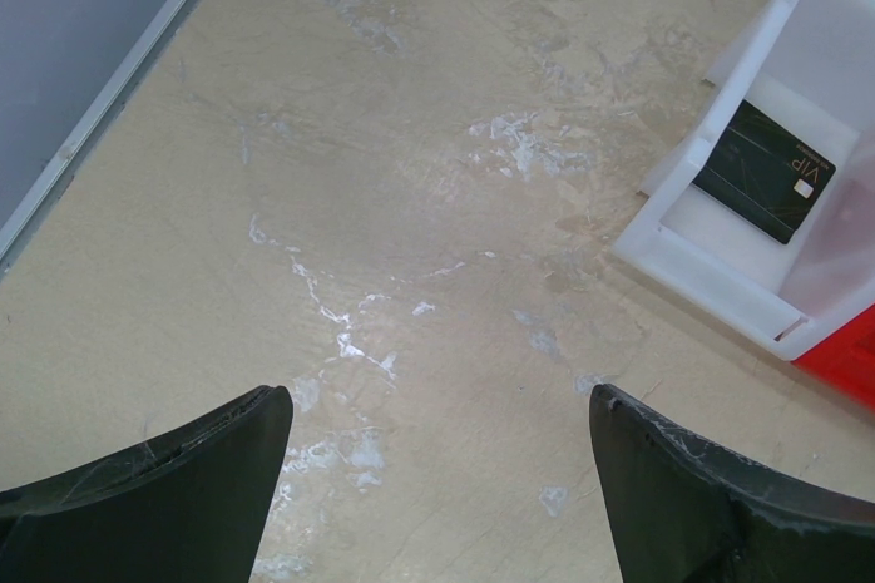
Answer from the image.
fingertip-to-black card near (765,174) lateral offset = right 19.7 centimetres
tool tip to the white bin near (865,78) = 33.4 centimetres
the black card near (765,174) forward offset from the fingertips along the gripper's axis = 20.6 centimetres
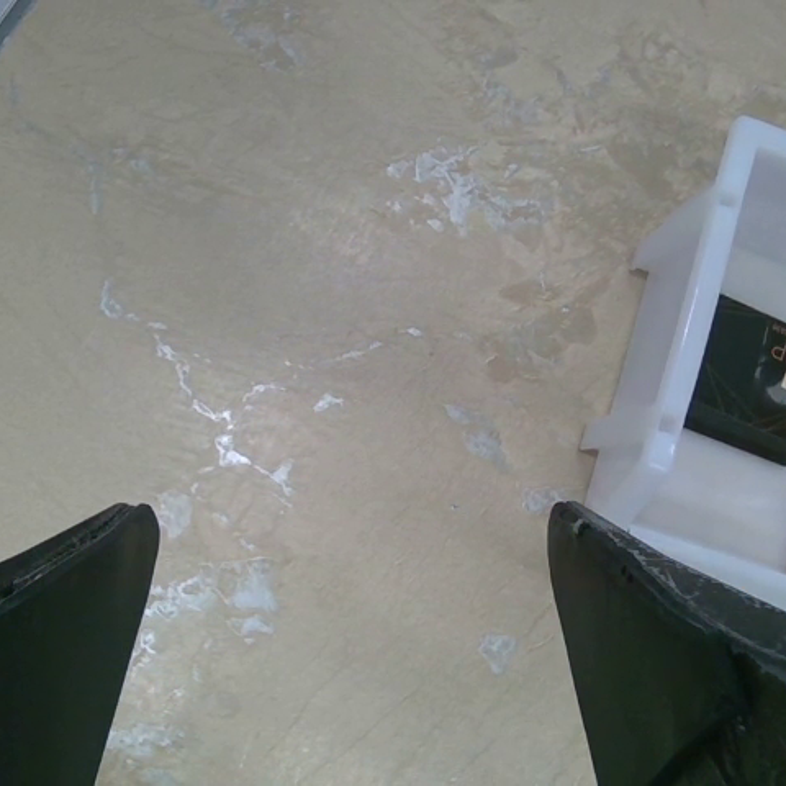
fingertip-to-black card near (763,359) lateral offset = right 18.6 centimetres
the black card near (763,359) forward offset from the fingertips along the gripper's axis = 15.5 centimetres
